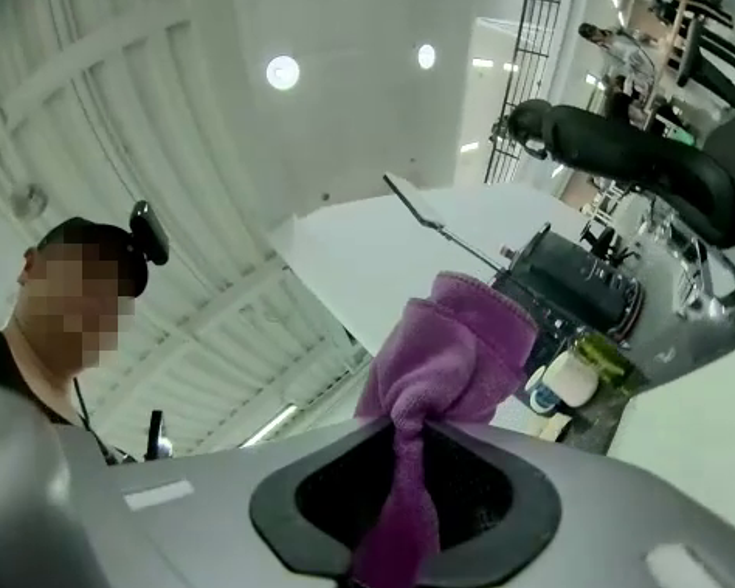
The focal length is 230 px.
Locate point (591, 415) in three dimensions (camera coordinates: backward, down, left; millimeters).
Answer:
(-271, 220, -391)

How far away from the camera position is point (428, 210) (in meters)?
1.25

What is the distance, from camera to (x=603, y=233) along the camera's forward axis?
6.029ft

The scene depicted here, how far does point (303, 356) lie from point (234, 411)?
125.3cm

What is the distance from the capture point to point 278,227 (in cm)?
167.8

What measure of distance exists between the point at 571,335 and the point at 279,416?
3820 mm

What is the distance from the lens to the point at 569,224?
232.0 centimetres

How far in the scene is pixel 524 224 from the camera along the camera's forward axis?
2409mm

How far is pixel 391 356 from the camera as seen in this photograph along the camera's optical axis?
0.362ft

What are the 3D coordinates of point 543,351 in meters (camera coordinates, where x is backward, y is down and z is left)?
(-0.973, 0.298, -0.898)

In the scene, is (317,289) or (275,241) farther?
(275,241)

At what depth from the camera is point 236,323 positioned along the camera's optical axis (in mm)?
2222

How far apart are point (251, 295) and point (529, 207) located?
355.1 centimetres

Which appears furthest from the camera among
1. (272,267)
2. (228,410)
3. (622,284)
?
(228,410)

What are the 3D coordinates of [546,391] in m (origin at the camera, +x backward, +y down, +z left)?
(-0.412, 0.227, -0.403)

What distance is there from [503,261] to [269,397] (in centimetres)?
335.8

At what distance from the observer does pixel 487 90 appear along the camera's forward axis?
12.340ft

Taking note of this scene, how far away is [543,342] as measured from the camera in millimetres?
997

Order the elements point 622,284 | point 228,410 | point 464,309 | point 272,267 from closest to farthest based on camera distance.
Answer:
point 464,309 < point 622,284 < point 272,267 < point 228,410

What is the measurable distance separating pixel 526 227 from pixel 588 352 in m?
2.74

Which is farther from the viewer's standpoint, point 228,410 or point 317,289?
point 228,410

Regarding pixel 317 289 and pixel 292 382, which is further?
pixel 292 382

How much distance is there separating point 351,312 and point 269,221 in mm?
1053
